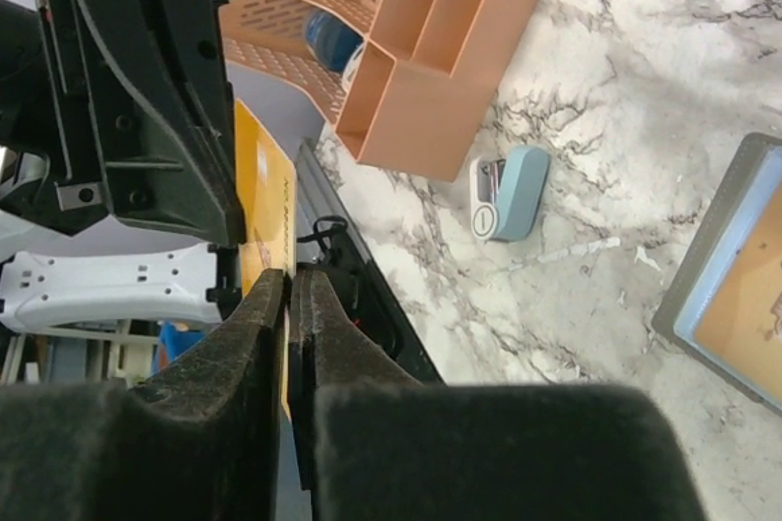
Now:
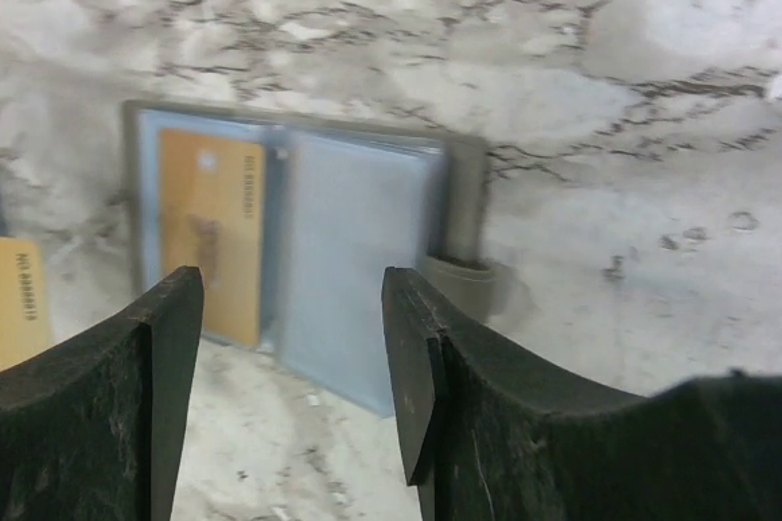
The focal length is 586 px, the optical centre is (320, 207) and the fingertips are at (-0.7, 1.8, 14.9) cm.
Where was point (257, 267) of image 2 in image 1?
out of view
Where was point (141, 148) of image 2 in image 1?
[753, 181]
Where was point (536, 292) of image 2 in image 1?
out of view
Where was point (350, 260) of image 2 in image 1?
out of view
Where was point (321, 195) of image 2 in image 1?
out of view
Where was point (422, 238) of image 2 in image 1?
out of view
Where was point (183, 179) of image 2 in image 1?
out of view
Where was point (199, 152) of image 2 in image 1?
out of view
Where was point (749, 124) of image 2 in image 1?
out of view
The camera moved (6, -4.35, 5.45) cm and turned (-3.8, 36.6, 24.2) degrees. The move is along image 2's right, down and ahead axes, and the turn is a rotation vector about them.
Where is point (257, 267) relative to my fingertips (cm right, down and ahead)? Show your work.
Same point in image 1: out of view, so can't triangulate
Estimated depth: about 23.1 cm
Right of the camera = (x - centre x) * depth / focal length = (257 - 320) * 23.1 / 586 = -2.5 cm
Down from the camera = (y - centre y) * depth / focal length = (267 - 207) * 23.1 / 586 = 2.4 cm
Offset = (right, down, depth) - fingertips = (-2.5, 2.4, 23.1) - (-0.7, 1.8, 14.9) = (-1.8, 0.6, 8.2) cm
Between the fingers? no
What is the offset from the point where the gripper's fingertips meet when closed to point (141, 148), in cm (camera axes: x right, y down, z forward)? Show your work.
Same point in image 1: (753, 181)
Lens distortion: small
Without the rotation = (753, 181) rotated by (3.8, -36.6, -24.2) degrees = (284, 77)
Shift in x = 284 - 141 = 143 px
Pixels from centre = 284 - 320 = -36 px
Depth = (focal length * move right - pixels from centre * move ahead) / shift = (586 * 6 - (-36) * 5.45) / 143 = (3516 - (-196.2)) / 143 = 3712.2 / 143 = 26.0 cm
Right of the camera = (x - centre x) * depth / focal length = (141 - 320) * 26.0 / 586 = -7.9 cm
Down from the camera = (y - centre y) * depth / focal length = (148 - 207) * 26.0 / 586 = -2.6 cm
Offset = (right, down, depth) - fingertips = (-7.9, -2.6, 26.0) - (-0.7, 1.8, 14.9) = (-7.2, -4.4, 11.1) cm
Between the fingers? no
